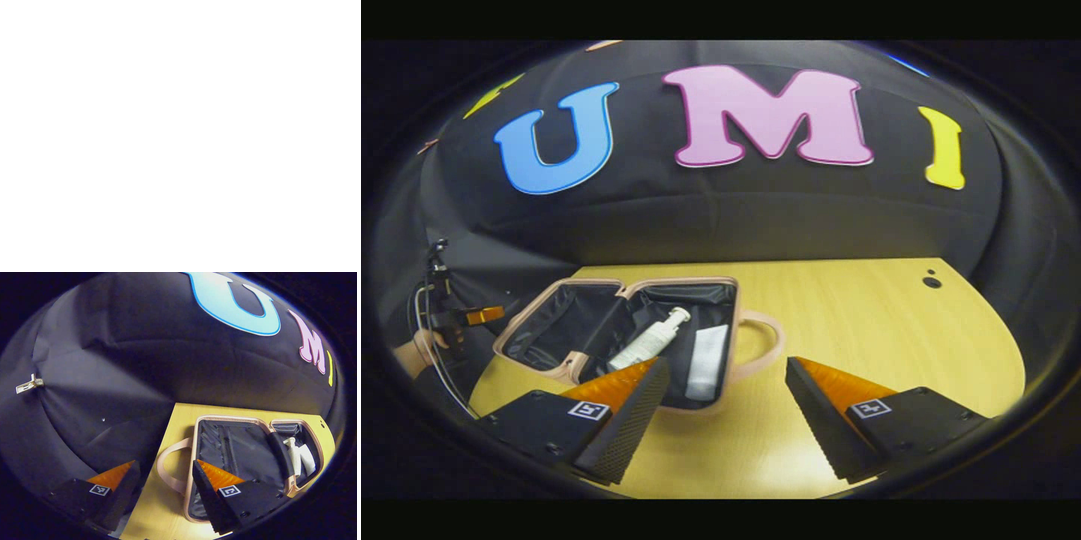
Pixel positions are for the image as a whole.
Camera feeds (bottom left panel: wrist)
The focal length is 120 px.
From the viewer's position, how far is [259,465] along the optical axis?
7.96 inches

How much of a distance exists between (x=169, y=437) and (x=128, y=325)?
0.411 m

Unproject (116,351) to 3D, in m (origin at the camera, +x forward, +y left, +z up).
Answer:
(0.305, 0.192, 0.201)

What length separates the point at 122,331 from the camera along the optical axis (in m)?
0.253

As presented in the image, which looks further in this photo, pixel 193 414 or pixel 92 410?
pixel 193 414

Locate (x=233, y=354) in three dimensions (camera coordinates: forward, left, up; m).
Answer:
(0.291, -0.163, 0.169)

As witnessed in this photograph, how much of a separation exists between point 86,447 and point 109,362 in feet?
1.178

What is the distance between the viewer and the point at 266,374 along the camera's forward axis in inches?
12.30

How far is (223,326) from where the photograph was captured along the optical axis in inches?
8.93

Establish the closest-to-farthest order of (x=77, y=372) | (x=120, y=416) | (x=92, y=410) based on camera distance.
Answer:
1. (x=77, y=372)
2. (x=92, y=410)
3. (x=120, y=416)

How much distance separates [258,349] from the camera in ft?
0.823

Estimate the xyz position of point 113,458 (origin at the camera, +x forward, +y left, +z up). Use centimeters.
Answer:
(34.6, 23.4, -21.7)

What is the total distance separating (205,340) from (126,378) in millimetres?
294

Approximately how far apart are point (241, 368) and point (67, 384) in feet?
1.845

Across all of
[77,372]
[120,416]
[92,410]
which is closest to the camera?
[77,372]

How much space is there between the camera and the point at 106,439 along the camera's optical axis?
1.278 feet

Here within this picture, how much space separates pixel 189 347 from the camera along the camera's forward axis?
0.298 meters

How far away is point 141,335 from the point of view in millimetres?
269

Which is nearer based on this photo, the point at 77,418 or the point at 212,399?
the point at 77,418

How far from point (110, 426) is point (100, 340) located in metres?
0.366

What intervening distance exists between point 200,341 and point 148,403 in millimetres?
319

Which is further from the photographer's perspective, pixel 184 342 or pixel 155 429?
pixel 155 429

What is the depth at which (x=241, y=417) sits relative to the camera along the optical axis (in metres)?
0.337
